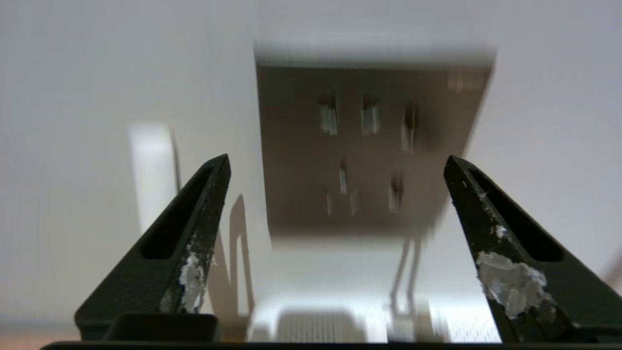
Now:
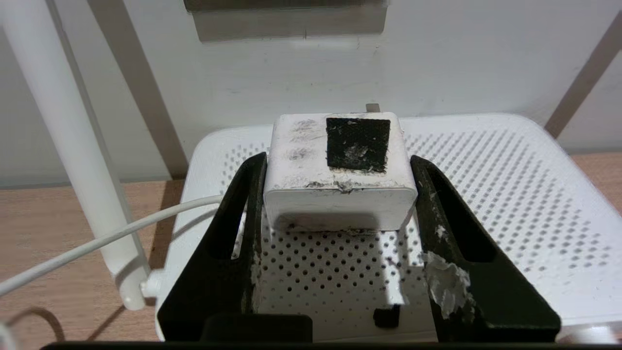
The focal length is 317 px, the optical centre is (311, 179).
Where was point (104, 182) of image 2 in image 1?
out of view
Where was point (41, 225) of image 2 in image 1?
out of view
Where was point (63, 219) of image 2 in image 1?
out of view
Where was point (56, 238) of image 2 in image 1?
out of view
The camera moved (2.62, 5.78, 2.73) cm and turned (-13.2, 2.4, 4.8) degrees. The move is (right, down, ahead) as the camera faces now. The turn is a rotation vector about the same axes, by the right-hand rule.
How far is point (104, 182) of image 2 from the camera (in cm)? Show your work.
Same point in image 1: out of view, so can't triangulate
Depth by eye ~ 11.3 cm
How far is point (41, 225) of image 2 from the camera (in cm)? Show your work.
Same point in image 1: out of view, so can't triangulate
Depth by eye ~ 17.5 cm
